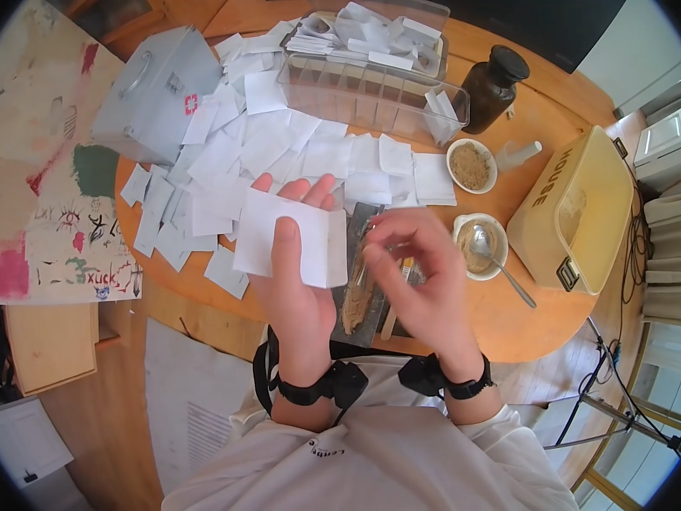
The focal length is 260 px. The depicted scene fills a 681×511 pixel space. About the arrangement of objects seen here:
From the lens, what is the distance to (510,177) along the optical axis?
0.386 m

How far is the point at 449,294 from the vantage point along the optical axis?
184 mm

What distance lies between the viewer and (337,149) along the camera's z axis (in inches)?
14.42

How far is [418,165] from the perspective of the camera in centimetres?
38.3

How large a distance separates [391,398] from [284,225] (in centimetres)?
33.4

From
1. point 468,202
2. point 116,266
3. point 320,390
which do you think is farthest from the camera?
point 116,266

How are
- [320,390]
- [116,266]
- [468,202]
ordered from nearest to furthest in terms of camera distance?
1. [320,390]
2. [468,202]
3. [116,266]

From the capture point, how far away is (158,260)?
389 millimetres

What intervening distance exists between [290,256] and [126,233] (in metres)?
0.471

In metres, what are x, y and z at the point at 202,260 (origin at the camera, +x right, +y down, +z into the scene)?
(-0.224, 0.009, 0.385)

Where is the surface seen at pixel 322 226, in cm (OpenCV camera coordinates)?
(-1.5, -2.3, 21.4)

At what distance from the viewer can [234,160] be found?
37.2 cm

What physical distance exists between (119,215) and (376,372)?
58.9 centimetres

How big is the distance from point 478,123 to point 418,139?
0.379ft

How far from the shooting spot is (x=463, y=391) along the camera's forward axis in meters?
0.226

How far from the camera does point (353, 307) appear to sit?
0.308 meters

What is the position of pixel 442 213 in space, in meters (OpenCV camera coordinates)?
(0.157, -0.064, 0.378)

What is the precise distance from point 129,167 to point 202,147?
21.3 cm

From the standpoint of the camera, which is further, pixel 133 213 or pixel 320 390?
pixel 133 213

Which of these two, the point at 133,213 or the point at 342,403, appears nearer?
the point at 342,403

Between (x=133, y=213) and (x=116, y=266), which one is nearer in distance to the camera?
(x=133, y=213)

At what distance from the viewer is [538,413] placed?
867 millimetres

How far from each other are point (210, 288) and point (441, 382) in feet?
1.178
